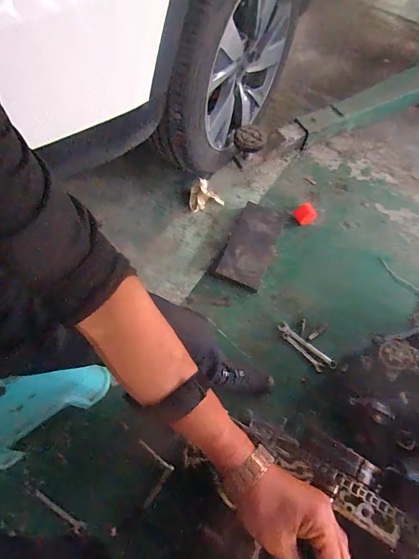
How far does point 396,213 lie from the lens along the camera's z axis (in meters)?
1.20

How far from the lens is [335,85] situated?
4.952ft

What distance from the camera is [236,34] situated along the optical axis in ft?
2.85

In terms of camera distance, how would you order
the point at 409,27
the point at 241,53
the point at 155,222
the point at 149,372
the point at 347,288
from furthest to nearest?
the point at 409,27 > the point at 155,222 > the point at 347,288 > the point at 241,53 > the point at 149,372

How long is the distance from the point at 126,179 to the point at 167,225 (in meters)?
0.23

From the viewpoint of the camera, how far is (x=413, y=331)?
91.2cm

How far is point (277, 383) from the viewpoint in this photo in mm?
914

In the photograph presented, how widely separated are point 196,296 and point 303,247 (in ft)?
1.35

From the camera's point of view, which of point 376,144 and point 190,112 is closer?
point 190,112

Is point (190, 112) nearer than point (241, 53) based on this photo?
No

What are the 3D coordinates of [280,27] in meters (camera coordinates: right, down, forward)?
(0.222, -0.792, 1.051)

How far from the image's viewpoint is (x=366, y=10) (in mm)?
1798

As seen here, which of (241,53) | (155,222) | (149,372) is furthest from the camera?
(155,222)

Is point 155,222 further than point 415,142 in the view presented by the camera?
No

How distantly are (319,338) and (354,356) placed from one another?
10.5 centimetres

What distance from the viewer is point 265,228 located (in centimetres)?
114.0

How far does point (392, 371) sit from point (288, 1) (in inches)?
43.71

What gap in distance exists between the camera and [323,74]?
59.81 inches

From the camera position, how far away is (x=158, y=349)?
0.30 m

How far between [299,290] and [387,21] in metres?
1.73

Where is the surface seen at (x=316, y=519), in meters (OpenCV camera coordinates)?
(0.092, 0.208, 0.273)

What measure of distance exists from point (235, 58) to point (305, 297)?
0.72 meters

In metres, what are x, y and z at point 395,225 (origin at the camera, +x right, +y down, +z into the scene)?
(0.666, -0.191, 1.176)
